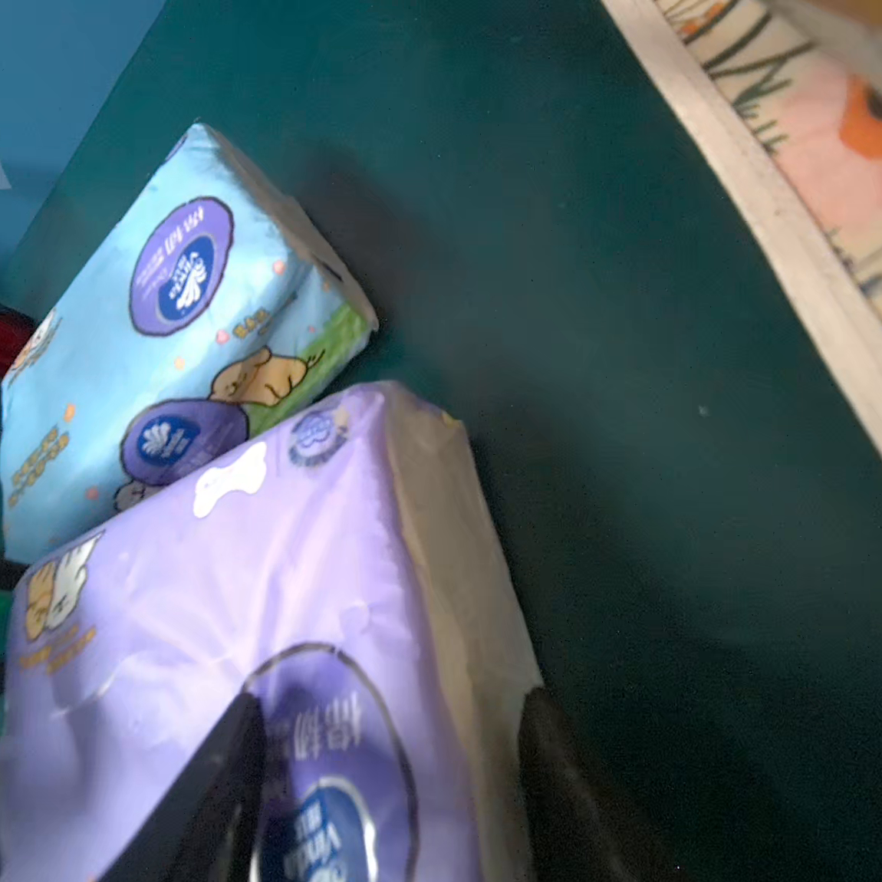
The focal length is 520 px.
- the blue-and-white pack at 213,314 vertical misalignment, end effector frame: 0.052 m up
- required lateral move for the purple tissue pack at 305,577: left
- the blue-and-white pack at 213,314 sideways correction: 0.049 m to the left
- jaw tips to the purple tissue pack at 305,577 forward along the gripper's pointing direction: 0.011 m
